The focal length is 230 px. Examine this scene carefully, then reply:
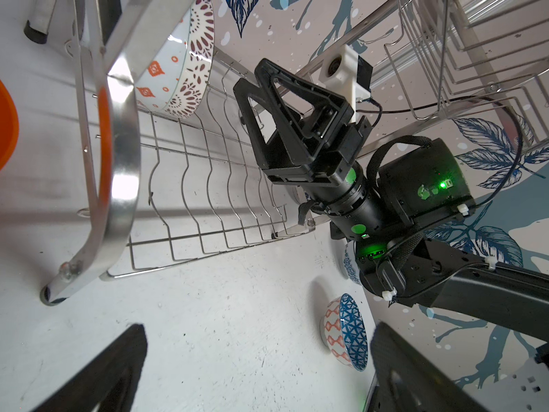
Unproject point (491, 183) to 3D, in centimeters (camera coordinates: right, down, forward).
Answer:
(53.8, -5.3, 61.8)

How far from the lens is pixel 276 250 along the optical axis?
420mm

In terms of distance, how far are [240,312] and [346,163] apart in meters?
0.224

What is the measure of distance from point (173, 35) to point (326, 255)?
530 mm

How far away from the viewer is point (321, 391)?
0.395m

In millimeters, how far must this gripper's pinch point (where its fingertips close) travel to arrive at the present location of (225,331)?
211

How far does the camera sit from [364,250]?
0.853 ft

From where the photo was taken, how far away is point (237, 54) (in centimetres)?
52.0

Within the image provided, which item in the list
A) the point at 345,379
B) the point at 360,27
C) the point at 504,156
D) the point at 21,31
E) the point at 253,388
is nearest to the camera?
the point at 21,31

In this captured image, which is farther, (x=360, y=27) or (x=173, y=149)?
(x=360, y=27)

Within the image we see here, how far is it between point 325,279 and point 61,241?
0.480 m

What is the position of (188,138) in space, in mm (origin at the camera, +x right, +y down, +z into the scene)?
(-124, -90, 321)

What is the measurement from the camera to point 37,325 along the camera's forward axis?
0.151 metres

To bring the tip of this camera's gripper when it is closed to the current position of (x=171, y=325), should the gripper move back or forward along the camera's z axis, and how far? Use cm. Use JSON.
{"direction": "forward", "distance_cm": 13.2}

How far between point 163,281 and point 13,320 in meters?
0.108

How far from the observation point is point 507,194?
604 millimetres

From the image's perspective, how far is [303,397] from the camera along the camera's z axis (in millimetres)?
355

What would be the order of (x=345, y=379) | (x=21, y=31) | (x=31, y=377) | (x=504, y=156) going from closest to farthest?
(x=31, y=377) → (x=21, y=31) → (x=345, y=379) → (x=504, y=156)

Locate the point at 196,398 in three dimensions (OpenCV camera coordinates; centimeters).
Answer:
(-7.8, 17.7, 22.6)

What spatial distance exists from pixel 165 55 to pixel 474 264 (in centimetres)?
34.1

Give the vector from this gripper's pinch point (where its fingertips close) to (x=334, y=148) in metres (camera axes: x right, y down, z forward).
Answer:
(0.056, -0.093, 0.096)

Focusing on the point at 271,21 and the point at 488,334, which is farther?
the point at 488,334

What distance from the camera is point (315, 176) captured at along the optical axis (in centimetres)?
20.5

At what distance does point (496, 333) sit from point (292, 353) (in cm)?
60.1

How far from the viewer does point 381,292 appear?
0.257m

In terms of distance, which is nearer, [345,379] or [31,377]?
[31,377]

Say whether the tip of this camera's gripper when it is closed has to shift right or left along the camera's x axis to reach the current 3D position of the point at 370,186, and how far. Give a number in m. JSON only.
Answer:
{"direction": "right", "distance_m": 0.108}
